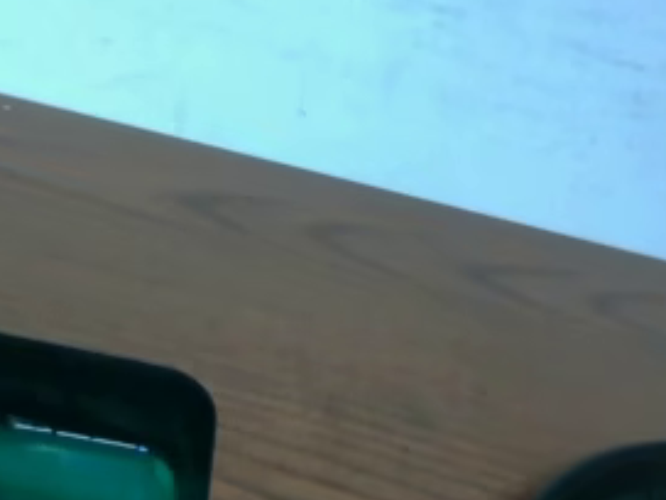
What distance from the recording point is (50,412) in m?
0.308

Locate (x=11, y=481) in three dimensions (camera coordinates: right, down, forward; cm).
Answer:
(-12.1, 8.7, 28.6)

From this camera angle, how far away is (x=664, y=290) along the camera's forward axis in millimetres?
618

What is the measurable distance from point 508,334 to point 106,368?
0.273 m

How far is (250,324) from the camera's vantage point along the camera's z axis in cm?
42.3

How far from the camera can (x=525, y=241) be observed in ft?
2.029

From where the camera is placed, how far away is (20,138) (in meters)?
0.524

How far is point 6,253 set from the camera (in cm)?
41.2

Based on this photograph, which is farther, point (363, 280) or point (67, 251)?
point (363, 280)

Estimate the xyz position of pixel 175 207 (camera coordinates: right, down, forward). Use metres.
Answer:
(-0.103, -0.027, 0.507)

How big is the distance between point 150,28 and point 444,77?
211 millimetres

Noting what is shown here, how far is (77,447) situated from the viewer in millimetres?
309

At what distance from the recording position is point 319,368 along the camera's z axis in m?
0.407

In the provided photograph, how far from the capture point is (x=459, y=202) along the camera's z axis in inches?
24.91

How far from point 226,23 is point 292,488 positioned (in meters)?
0.347

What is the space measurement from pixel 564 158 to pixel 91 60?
14.05 inches

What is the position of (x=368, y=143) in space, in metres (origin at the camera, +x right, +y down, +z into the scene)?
(0.025, -0.079, 0.606)

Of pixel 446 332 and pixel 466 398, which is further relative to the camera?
pixel 446 332

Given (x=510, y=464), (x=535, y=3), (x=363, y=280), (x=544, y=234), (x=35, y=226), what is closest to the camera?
(x=510, y=464)

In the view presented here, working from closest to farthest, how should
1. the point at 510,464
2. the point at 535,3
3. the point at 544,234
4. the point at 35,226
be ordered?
1. the point at 510,464
2. the point at 35,226
3. the point at 535,3
4. the point at 544,234

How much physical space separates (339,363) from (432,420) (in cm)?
5.5
